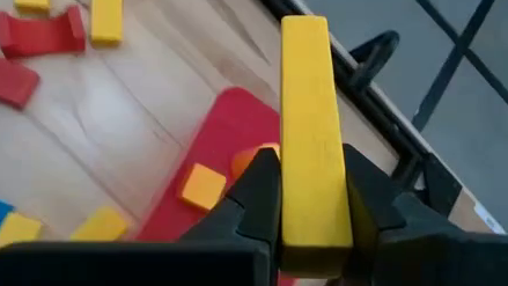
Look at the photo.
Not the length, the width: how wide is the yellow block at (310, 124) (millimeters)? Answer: 15mm or so.
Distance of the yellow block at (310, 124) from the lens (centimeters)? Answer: Roughly 9.1cm from the viewpoint.
